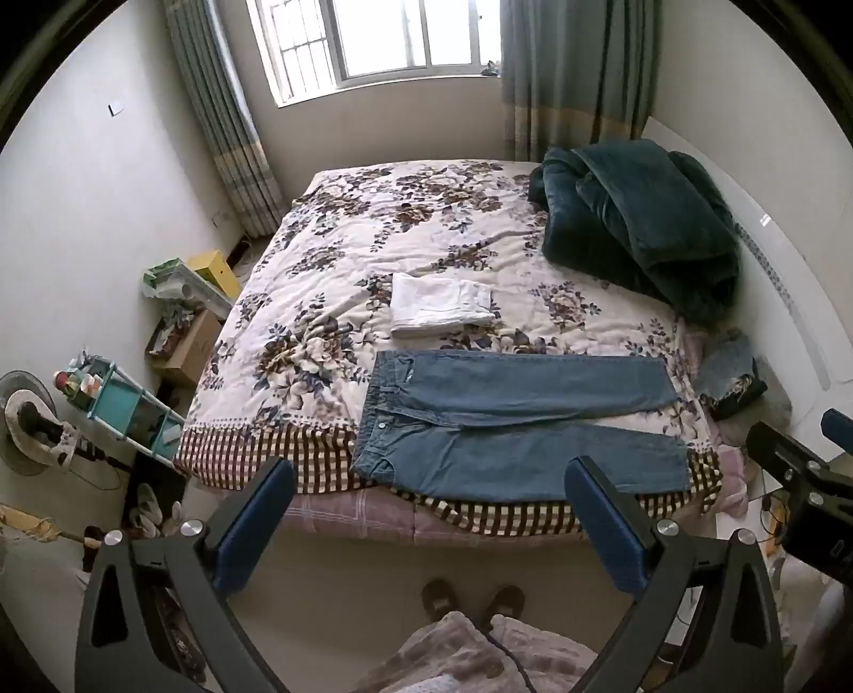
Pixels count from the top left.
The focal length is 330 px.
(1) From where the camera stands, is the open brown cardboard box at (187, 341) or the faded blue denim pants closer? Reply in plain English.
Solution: The faded blue denim pants, I think.
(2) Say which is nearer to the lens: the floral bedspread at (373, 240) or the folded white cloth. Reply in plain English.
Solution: Pretty sure it's the folded white cloth.
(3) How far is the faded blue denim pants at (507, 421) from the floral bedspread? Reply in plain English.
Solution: Somewhere around 34.4 inches.
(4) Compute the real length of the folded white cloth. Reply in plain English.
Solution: Maybe 11.6 inches.
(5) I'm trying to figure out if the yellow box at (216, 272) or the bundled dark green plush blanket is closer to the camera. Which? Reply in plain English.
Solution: The bundled dark green plush blanket, it seems.
